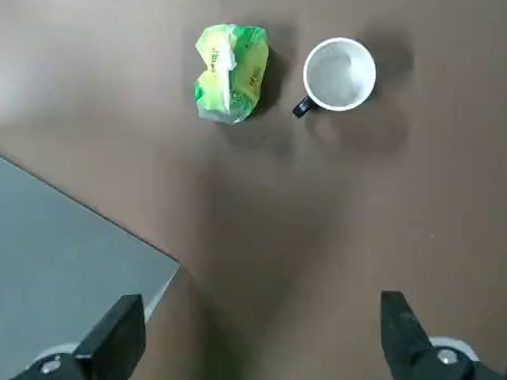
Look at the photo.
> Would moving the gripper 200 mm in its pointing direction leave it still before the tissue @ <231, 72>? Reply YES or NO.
YES.
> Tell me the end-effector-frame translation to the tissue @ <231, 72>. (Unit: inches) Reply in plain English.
Measured from the fingertips in gripper coordinates, the tissue @ <231, 72> lies 2.7 in left, 4.7 in up and 15.6 in forward.
